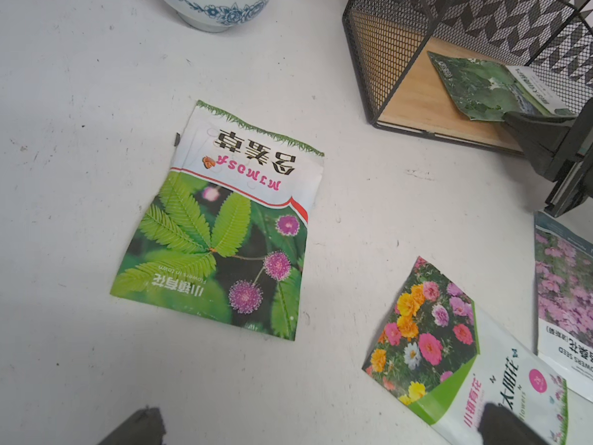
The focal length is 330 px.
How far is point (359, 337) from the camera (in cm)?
22.1
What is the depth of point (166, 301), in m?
0.186
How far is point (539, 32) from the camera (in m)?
0.523
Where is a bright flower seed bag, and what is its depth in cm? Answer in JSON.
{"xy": [214, 256], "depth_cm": 20.6}
